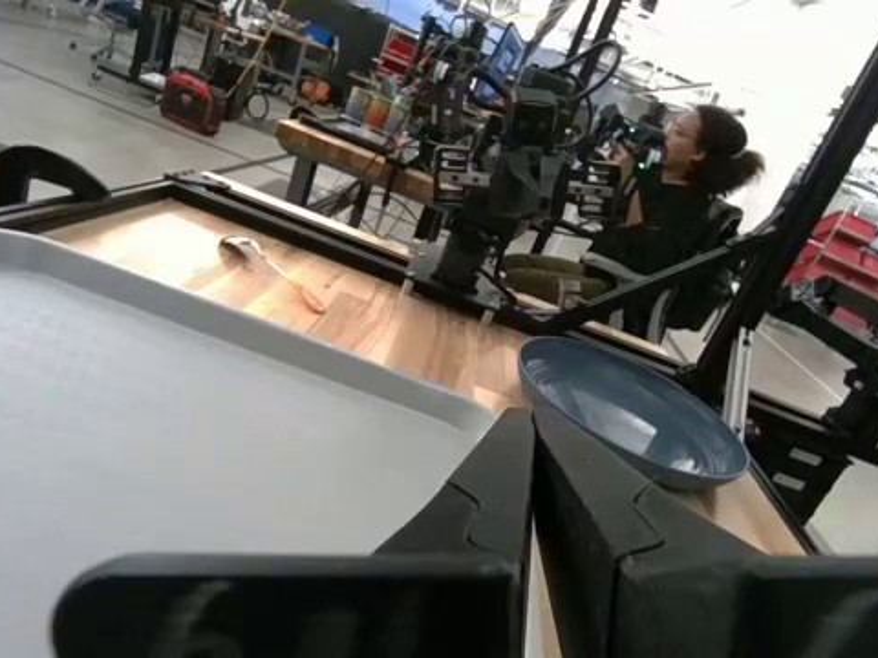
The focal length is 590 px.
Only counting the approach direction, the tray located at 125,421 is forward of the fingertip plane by 21 centimeters.
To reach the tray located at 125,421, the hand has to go left.
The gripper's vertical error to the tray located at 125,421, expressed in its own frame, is 11 centimeters down.
